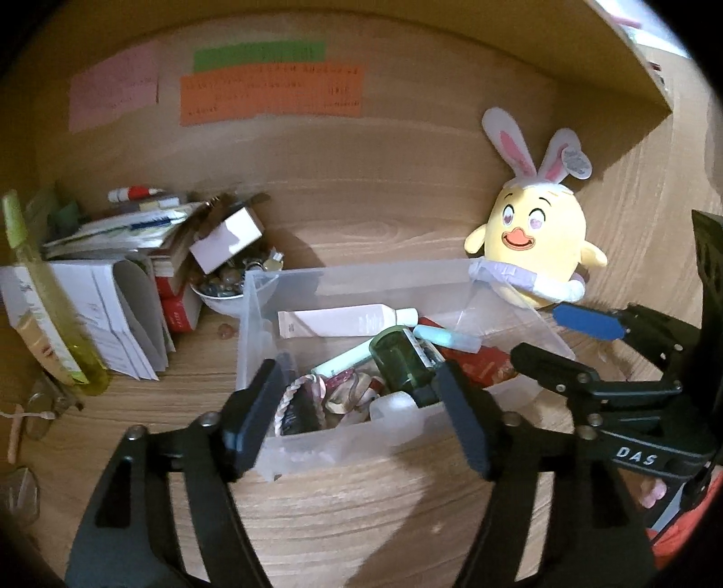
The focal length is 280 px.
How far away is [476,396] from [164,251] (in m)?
0.26

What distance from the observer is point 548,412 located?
0.22m

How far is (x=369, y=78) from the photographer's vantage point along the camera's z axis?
24.6 centimetres

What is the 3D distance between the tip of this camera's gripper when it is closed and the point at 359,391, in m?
0.09

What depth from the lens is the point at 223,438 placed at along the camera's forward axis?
0.221ft

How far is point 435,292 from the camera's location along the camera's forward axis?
0.31 metres

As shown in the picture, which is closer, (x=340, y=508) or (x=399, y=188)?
(x=340, y=508)

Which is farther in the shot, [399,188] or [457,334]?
[399,188]

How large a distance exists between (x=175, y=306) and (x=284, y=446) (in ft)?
0.63

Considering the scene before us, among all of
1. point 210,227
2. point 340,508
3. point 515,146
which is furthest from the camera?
point 515,146

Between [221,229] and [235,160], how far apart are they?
9.2 cm

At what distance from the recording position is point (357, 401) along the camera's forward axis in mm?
206

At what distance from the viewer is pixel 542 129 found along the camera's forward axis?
318 millimetres

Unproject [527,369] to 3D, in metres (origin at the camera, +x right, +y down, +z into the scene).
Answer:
(0.093, 0.043, 0.132)

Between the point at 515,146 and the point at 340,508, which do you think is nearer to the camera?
the point at 340,508

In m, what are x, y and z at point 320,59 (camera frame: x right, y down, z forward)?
(-0.045, -0.253, 0.220)

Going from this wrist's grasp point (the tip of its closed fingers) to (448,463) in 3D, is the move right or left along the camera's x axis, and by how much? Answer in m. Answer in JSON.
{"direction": "right", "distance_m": 0.070}

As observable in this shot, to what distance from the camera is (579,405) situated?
8.8 centimetres

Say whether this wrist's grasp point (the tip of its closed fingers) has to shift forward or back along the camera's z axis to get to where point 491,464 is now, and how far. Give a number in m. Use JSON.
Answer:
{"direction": "back", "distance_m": 0.073}

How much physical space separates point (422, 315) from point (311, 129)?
0.25m

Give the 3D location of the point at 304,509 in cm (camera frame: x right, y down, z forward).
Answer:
(-4.0, 15.1, 14.8)

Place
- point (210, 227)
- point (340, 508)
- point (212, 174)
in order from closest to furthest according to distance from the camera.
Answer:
point (340, 508), point (210, 227), point (212, 174)

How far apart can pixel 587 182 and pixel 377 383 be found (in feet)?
1.31

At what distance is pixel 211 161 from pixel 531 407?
0.43m

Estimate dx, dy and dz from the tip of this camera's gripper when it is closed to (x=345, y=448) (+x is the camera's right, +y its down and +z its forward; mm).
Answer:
(-9, 61, 21)

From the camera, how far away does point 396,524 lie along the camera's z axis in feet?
0.47

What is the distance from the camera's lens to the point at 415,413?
0.472 ft
